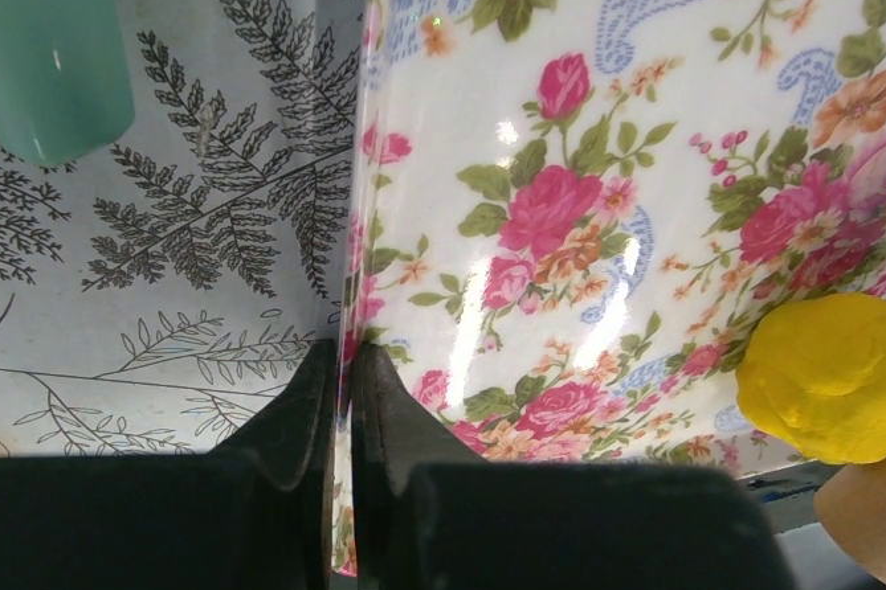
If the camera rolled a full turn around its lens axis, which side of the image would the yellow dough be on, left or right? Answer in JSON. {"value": "right"}
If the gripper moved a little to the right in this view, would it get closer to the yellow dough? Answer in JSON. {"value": "yes"}
